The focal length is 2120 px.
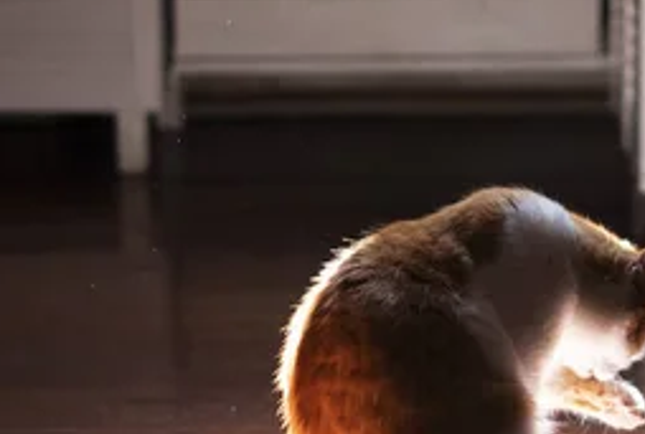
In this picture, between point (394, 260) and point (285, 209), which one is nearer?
point (394, 260)

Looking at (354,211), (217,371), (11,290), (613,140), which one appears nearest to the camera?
(217,371)

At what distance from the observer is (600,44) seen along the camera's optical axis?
14.0ft

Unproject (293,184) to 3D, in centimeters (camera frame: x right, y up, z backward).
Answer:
(-5, 6, -392)

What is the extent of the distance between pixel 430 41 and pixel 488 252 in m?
2.46

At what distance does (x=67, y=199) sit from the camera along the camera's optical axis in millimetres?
3796

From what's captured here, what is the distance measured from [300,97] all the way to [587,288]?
9.84 feet

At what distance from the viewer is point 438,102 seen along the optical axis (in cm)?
480

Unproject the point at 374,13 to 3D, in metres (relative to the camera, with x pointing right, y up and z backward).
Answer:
(0.10, 0.41, -4.27)

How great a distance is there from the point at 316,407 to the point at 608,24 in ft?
8.76

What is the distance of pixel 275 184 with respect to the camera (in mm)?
3924

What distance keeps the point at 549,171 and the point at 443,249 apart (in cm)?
212

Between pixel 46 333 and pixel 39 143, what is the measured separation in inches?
69.0

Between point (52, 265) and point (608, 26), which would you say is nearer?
point (52, 265)

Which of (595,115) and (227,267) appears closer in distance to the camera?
(227,267)

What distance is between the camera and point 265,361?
259 centimetres

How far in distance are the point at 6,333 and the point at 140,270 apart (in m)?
0.42

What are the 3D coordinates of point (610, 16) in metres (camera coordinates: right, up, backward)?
(0.57, 0.40, -4.21)

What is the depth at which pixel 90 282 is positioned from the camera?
3072 millimetres

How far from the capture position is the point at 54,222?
3560 millimetres

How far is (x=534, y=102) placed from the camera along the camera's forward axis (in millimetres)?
4763

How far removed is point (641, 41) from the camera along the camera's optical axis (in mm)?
3158

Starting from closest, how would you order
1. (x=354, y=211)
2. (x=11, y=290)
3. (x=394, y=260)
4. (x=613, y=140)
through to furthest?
(x=394, y=260) < (x=11, y=290) < (x=354, y=211) < (x=613, y=140)
